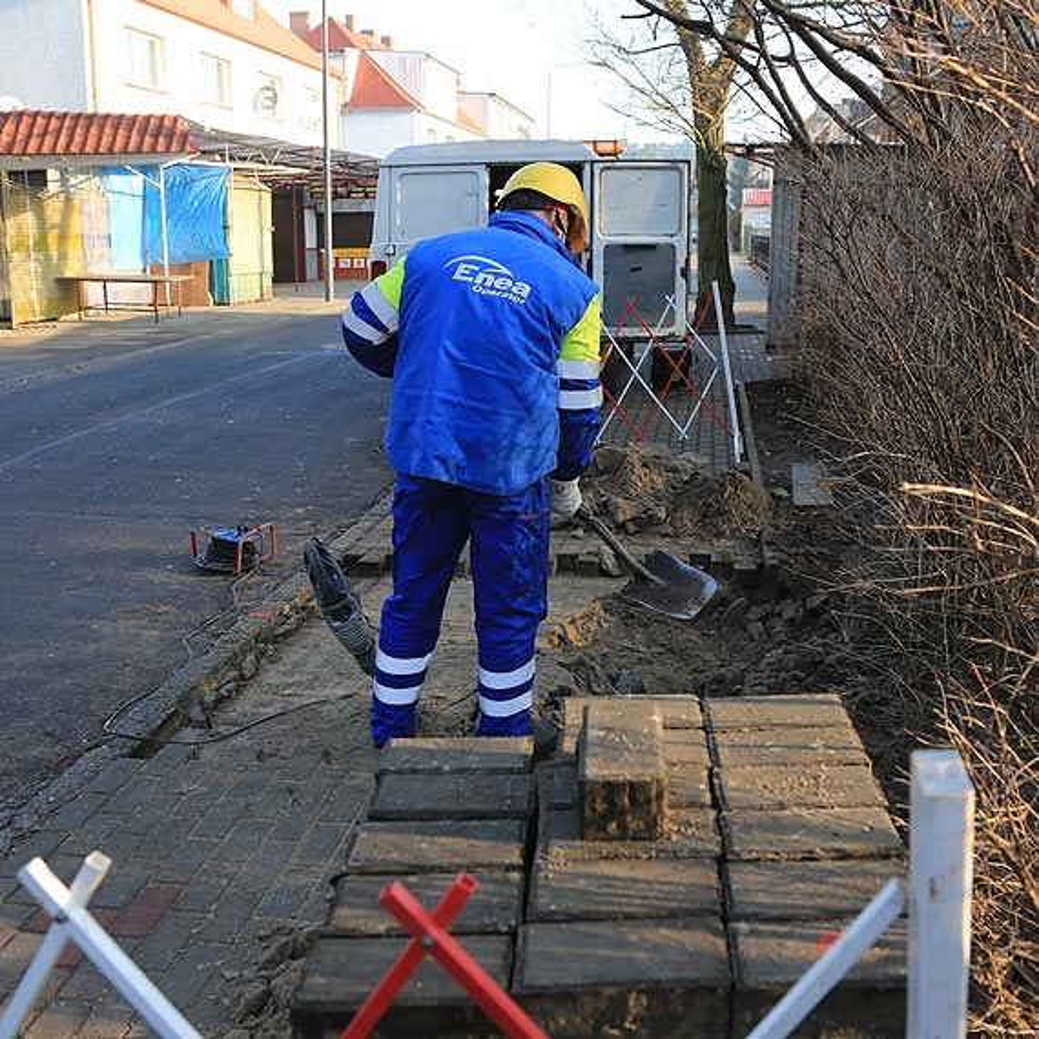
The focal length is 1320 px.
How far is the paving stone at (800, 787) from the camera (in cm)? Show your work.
Edge pixels: (715, 787), (880, 787)
Real size ≈ 34.4 cm
Size in the image = 880 − 715 = 165 px
Distance = focal length × real size ÷ size in the image = 1320 × 34.4 ÷ 165 = 275.2 cm
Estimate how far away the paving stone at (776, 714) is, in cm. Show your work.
Edge pixels: (704, 714), (845, 709)
Real size ≈ 33.8 cm
Size in the image = √((845 − 704)² + (714 − 709)²) = 141 px
Distance = focal length × real size ÷ size in the image = 1320 × 33.8 ÷ 141 = 316.4 cm
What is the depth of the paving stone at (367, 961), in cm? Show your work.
Edge pixels: (300, 976), (507, 974)
Real size ≈ 34.9 cm
Size in the image = √((507 − 300)² + (976 − 974)²) = 207 px
Distance = focal length × real size ÷ size in the image = 1320 × 34.9 ÷ 207 = 222.6 cm
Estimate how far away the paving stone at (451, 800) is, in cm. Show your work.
Edge pixels: (371, 798), (533, 796)
Real size ≈ 34.3 cm
Size in the image = √((533 − 371)² + (798 − 796)²) = 162 px
Distance = focal length × real size ÷ size in the image = 1320 × 34.3 ÷ 162 = 279.5 cm
